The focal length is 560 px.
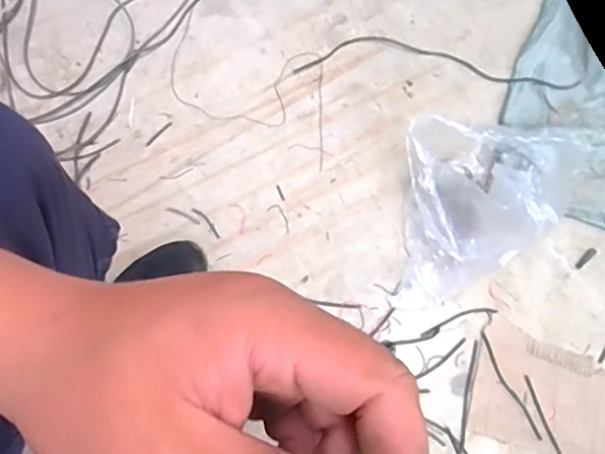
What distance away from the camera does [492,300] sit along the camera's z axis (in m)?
0.786

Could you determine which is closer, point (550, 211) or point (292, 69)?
point (550, 211)

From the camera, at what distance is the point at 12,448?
36.3 cm

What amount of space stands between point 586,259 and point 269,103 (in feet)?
1.720

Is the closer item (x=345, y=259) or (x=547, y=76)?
(x=345, y=259)

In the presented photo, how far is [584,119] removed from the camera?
2.924 feet

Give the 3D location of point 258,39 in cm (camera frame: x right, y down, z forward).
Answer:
(-7.2, -30.5, 91.4)

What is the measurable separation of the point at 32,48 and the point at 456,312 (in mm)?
754

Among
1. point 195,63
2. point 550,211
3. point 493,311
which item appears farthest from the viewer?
point 195,63

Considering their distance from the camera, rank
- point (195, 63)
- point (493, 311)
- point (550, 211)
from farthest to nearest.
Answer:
1. point (195, 63)
2. point (493, 311)
3. point (550, 211)

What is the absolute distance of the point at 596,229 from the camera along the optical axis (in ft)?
2.723

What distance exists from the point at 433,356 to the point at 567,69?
0.532m

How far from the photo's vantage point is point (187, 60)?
888mm

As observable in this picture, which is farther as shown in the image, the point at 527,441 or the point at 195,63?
the point at 195,63

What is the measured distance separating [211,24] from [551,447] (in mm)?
795

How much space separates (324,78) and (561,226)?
0.425 m

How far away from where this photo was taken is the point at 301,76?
897 mm

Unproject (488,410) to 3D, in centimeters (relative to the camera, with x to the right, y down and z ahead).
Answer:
(24.1, 23.8, 73.0)

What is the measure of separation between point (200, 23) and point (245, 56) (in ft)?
0.321

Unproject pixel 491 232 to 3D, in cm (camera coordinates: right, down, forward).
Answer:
(22.8, 0.7, 68.0)

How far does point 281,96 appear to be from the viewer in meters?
0.885

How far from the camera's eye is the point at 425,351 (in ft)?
2.488

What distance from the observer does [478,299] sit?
787mm
